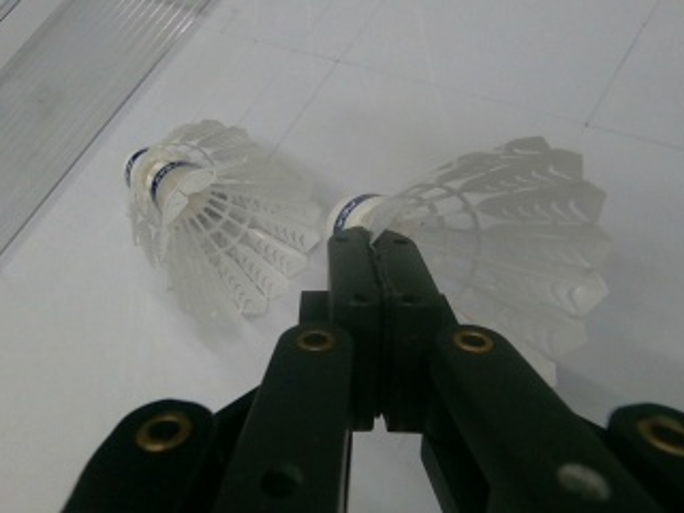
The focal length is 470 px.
<question>So is the spot at pixel (x=366, y=253) further from the camera than 200 mm, would you say?</question>
<answer>No</answer>
<question>Hey, which is nearer the camera, the spot at pixel (x=370, y=445) or the spot at pixel (x=144, y=270)?</question>
<answer>The spot at pixel (x=370, y=445)</answer>
<question>Is the spot at pixel (x=372, y=366) further away from the camera than the spot at pixel (x=325, y=278)?</question>
<answer>No</answer>
<question>Tell me how far it is between the spot at pixel (x=366, y=253) and the spot at pixel (x=402, y=345).</question>
<answer>31 mm</answer>
<question>What depth would a depth sensor at the camera report for the spot at pixel (x=402, y=345)?</question>
<answer>81 mm</answer>
<question>How far back from the lens is the spot at pixel (x=445, y=471)?</question>
<answer>68 mm</answer>
